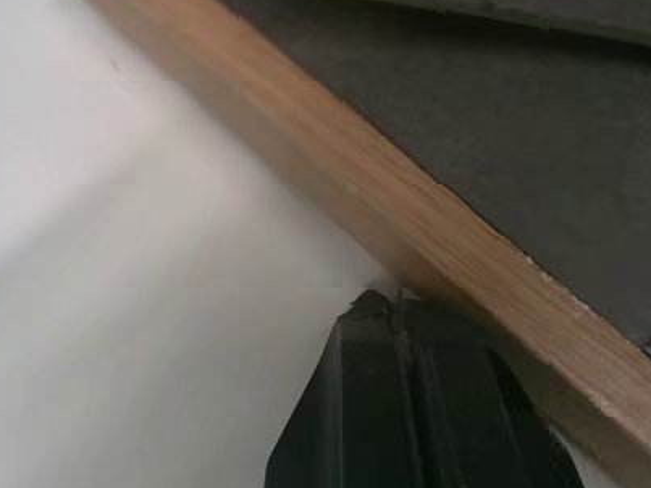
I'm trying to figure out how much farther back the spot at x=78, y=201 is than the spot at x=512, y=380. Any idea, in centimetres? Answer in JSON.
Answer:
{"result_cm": 4.2}
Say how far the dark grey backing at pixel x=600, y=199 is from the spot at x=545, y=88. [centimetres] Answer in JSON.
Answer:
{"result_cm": 1.8}
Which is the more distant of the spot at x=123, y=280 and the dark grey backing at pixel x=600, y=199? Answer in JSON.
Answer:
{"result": "spot at x=123, y=280"}
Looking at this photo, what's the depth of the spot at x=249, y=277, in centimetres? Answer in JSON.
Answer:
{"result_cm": 10.5}
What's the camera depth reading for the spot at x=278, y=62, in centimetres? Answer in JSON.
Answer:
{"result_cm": 9.6}
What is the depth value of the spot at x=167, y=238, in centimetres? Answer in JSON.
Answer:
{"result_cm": 10.9}
